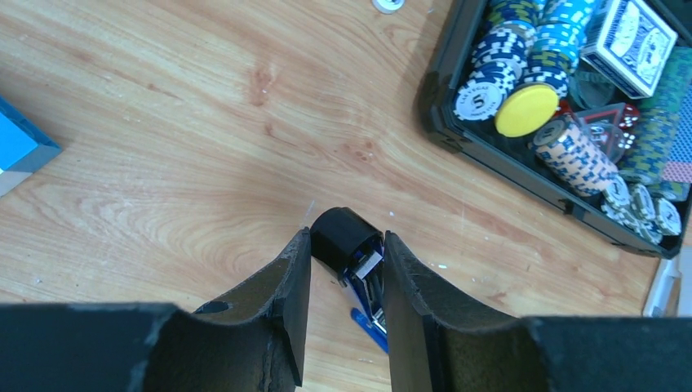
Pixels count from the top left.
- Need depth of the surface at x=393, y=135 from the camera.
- 28.6 cm.
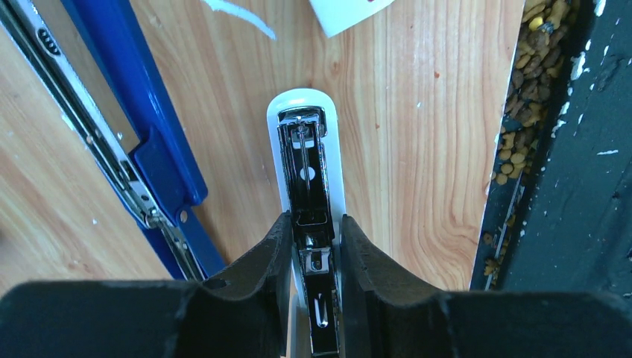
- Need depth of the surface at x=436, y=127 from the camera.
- 15.1 cm.
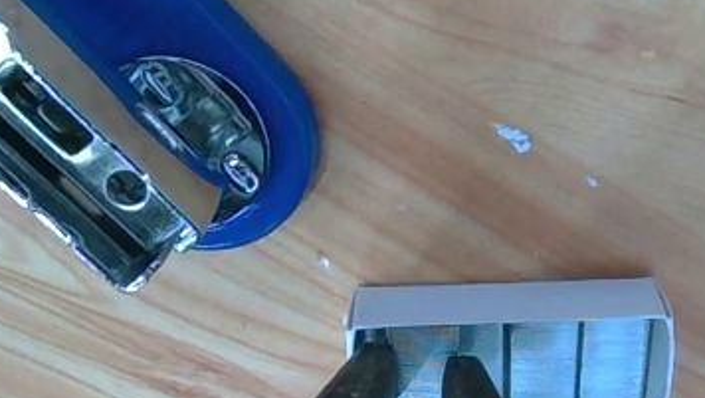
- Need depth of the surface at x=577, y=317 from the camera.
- 14.2 cm.
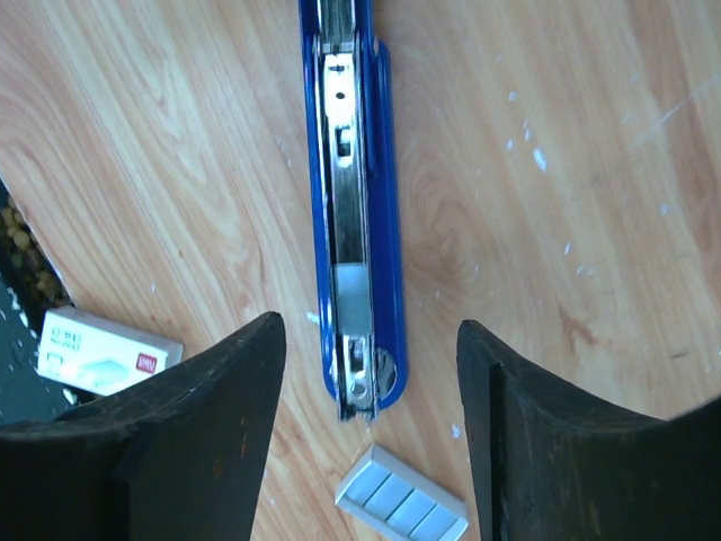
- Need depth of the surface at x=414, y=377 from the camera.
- 21.5 cm.
